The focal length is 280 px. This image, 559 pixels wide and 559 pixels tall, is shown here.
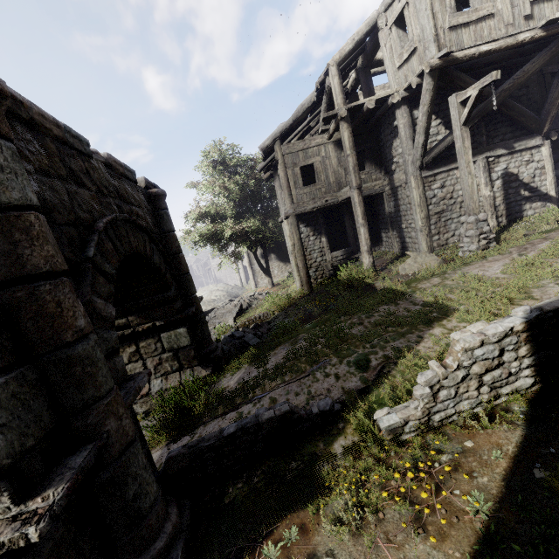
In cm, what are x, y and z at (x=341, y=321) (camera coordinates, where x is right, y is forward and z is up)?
(161, 722, -109)

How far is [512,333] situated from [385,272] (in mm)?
7989

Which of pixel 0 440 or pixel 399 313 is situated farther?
pixel 399 313

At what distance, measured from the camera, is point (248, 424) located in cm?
378

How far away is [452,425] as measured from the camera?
3.34m

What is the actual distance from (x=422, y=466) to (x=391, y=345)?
2270 mm

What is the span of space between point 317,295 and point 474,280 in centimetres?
612

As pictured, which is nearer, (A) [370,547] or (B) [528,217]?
(A) [370,547]

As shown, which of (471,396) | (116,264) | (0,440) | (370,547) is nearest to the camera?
(0,440)

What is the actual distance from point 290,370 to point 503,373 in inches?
143

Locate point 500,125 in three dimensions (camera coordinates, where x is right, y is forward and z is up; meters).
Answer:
(8.25, 10.46, 5.77)

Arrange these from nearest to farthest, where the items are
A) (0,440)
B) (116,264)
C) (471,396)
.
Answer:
(0,440), (471,396), (116,264)

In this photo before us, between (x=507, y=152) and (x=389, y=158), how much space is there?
415 cm

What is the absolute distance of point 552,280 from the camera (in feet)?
16.9

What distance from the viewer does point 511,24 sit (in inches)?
318

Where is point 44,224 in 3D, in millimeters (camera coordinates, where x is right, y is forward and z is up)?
(-2226, 2643, 524)

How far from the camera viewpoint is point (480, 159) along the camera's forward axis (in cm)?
1048

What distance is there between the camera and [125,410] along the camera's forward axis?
119 inches

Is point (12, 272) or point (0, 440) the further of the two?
point (12, 272)

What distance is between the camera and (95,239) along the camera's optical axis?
154 inches

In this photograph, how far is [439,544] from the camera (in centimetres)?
242

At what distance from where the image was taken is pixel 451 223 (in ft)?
35.8

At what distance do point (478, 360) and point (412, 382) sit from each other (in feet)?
3.25
